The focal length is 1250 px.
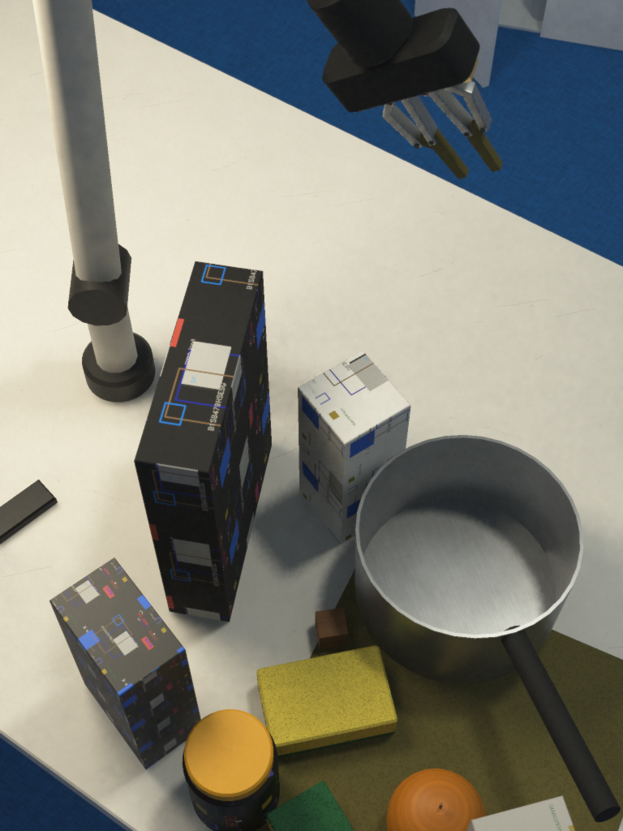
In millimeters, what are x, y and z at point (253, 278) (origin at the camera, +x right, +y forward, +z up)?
(-48, 1043, 114)

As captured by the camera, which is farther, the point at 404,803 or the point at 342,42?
the point at 404,803

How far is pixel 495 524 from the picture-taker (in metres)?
1.23

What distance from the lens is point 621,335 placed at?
1359mm

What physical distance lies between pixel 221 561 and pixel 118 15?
1.89 m

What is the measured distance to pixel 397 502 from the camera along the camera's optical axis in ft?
3.98

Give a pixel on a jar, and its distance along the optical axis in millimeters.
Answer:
(231, 771), 986 millimeters

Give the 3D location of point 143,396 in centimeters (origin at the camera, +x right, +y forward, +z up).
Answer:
(-17.7, 131.6, 2.0)

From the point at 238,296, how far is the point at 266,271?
1.248 feet

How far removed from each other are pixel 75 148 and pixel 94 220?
0.09m

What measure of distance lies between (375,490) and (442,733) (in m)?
0.23

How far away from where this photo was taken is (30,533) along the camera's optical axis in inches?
48.38

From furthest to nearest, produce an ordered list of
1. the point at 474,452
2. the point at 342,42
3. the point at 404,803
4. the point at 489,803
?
the point at 474,452 > the point at 489,803 > the point at 404,803 > the point at 342,42

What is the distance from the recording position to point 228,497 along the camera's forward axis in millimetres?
1052

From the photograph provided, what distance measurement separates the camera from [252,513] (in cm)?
121.9

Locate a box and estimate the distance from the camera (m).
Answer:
(129,661), 0.961 m

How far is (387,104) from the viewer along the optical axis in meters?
1.03

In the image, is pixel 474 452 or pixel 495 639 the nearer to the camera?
pixel 495 639

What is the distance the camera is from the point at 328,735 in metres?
1.08
